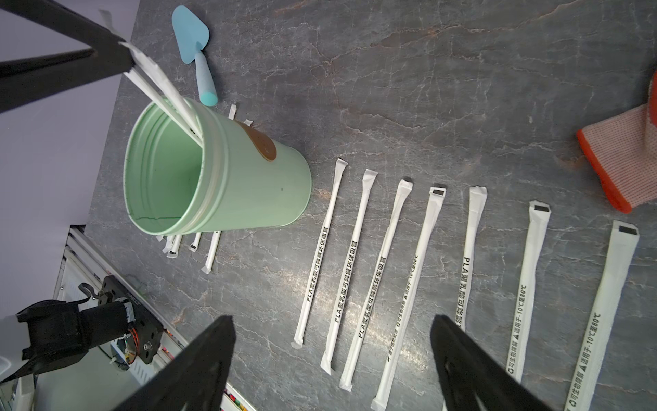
Depth reading at the mint-green cup at <241, 185>, in centimeters? Reply in plain English.
The range from the camera to the mint-green cup at <241, 185> is 19.6 centimeters.
quick q: pixel <219, 87> farther from cam than pixel <459, 305>? Reply YES or NO.
YES
Give me the range from the camera to pixel <241, 348>. Answer in centimeters. Reply in plain English.
Pixel <241, 348> sits 33.3 centimeters from the camera.
For the log: distance between the mint-green cup at <241, 185> and pixel <302, 173>, in centimeters? Reply in plain English.
The vector from the mint-green cup at <241, 185> to pixel <302, 173> has a length of 9.7 centimeters.
